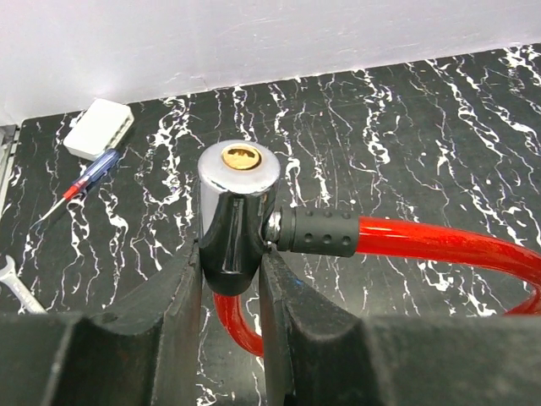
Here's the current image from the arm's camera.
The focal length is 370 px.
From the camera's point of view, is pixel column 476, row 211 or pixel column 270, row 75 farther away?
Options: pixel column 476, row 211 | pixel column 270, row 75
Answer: pixel column 270, row 75
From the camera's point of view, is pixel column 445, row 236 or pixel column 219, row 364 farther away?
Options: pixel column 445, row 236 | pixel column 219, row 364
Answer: pixel column 219, row 364
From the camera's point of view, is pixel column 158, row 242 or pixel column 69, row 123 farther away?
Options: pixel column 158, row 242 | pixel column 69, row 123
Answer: pixel column 69, row 123
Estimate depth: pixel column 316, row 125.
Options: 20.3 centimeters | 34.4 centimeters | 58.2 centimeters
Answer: 58.2 centimeters
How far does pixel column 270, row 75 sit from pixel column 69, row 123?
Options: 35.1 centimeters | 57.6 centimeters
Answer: 35.1 centimeters
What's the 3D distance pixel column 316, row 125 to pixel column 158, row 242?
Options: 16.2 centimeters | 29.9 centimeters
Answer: 29.9 centimeters
